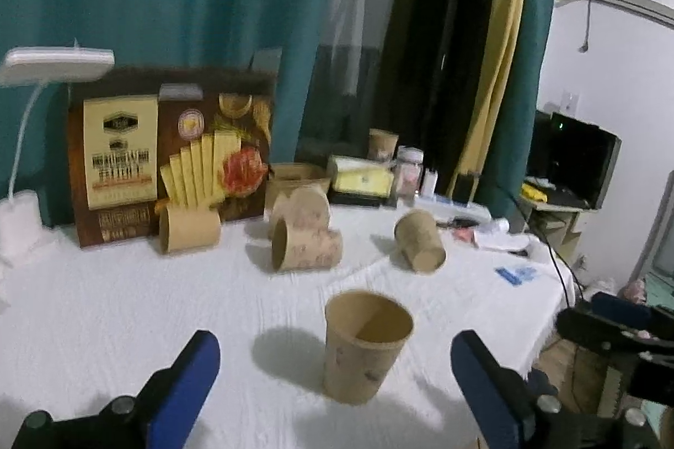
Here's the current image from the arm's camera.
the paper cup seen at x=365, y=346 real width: 6cm
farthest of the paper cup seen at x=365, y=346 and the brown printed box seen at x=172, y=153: The brown printed box
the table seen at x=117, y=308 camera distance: 33cm
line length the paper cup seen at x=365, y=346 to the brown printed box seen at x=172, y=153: 39cm
